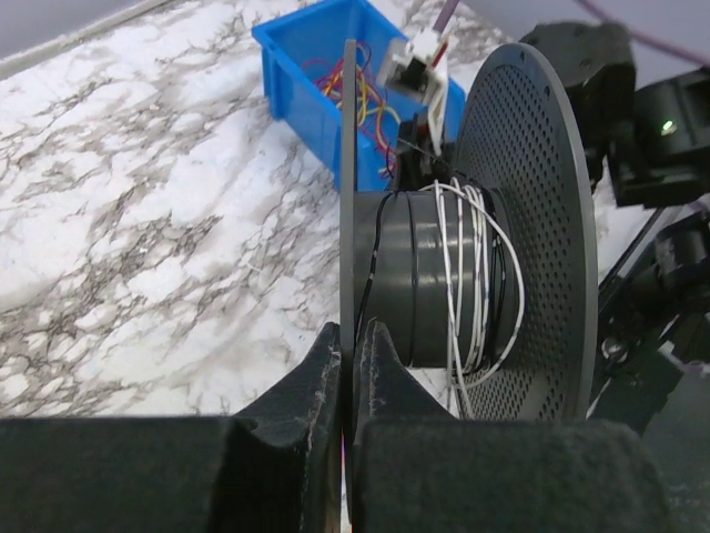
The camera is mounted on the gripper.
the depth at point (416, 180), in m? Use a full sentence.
Point (416, 180) is at a depth of 0.362 m.
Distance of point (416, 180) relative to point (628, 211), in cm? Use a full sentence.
The real-world distance between point (628, 211) and point (416, 180) is approximately 43.3 cm.
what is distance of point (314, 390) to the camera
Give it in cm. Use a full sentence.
In this image, the depth of point (314, 390) is roughly 9.1 cm.
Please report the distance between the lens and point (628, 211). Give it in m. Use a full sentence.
Seen from the camera, point (628, 211) lies at a depth of 0.641 m.
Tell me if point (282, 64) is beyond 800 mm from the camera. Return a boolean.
false
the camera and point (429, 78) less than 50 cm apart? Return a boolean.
true
